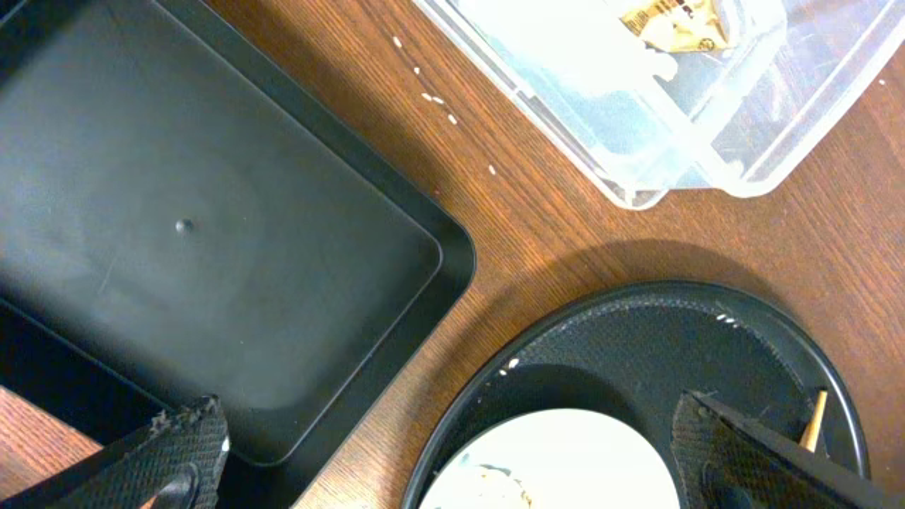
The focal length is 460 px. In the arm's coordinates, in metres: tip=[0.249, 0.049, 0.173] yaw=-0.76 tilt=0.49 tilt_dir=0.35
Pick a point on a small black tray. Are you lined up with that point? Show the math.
Small black tray: pixel (236, 267)
Where the gripper would land: (380, 305)
Gap right in the picture: about -0.079 m
Gap up in the picture: about 0.022 m
Picture right, in the arm's axes = (cos(yaw), sin(yaw)) = (cos(-0.76), sin(-0.76)) = (0.725, -0.689)
Picture up, in the arm's axes = (-sin(yaw), cos(yaw)) = (0.689, 0.725)
Move = gap right * picture right + gap up * picture up = -0.079 * (0.725, -0.689) + 0.022 * (0.689, 0.725) = (-0.042, 0.070) m
New position = tip + move = (0.249, 0.049) + (-0.042, 0.070) = (0.207, 0.119) m
Distance to move = sqrt((-0.042)^2 + 0.070^2) = 0.082 m
Lined up (within 0.02 m)? 0.082 >= 0.02, so no
